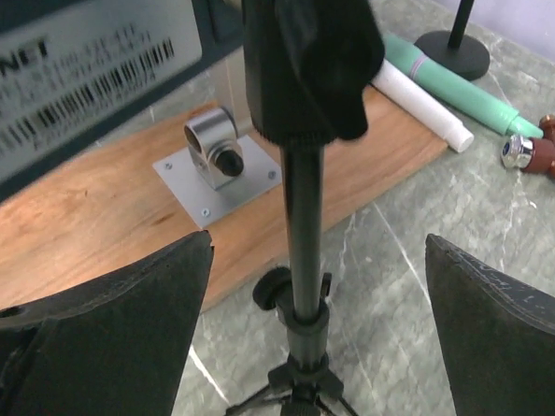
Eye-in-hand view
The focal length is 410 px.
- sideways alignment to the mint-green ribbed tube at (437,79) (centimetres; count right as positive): 13.2
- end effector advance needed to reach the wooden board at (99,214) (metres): 0.136
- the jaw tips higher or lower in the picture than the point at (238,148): lower
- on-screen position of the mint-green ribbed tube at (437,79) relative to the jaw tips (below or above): above
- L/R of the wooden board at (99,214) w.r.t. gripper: left
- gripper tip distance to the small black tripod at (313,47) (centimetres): 10.0
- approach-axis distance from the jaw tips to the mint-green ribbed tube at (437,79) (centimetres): 34.6
